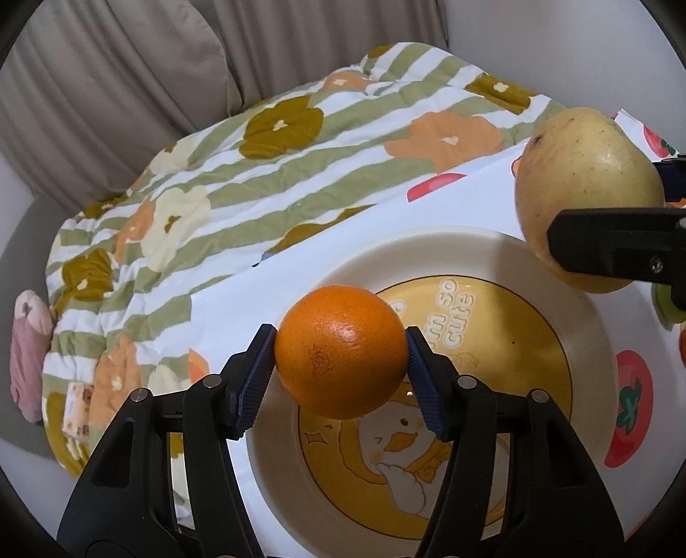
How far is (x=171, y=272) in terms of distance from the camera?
0.52 metres

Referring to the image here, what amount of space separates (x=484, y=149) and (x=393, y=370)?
55.1 centimetres

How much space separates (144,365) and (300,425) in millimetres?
490

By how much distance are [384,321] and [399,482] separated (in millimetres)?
95

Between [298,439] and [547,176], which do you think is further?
[298,439]

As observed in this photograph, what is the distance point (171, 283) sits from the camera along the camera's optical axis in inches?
19.80

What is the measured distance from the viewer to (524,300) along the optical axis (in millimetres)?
132

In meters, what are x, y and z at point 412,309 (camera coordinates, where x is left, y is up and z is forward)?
(-0.041, -0.018, 0.153)

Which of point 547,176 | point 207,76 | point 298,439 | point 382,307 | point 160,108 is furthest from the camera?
point 160,108

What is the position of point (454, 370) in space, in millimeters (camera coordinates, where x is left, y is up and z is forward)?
(-39, -32, 82)

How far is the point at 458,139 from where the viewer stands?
48.2cm

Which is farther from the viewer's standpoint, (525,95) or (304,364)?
(525,95)

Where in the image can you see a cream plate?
[601, 344]

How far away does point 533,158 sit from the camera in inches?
2.67

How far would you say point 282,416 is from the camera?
12.9cm

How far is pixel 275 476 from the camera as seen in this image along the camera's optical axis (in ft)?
0.34

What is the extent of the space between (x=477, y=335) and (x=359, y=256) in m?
0.08

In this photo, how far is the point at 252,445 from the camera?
10.9cm
